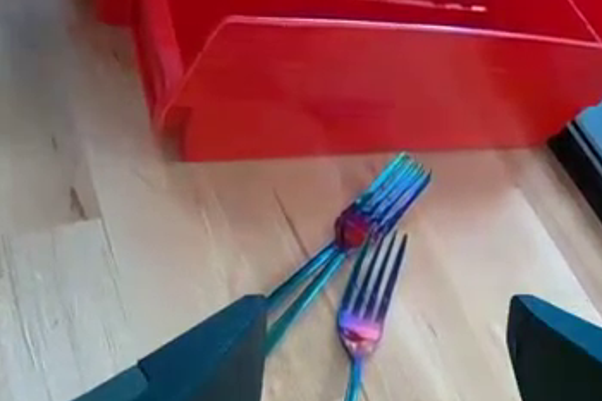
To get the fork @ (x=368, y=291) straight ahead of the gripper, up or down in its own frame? Down.
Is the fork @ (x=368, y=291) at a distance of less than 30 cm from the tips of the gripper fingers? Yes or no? Yes.
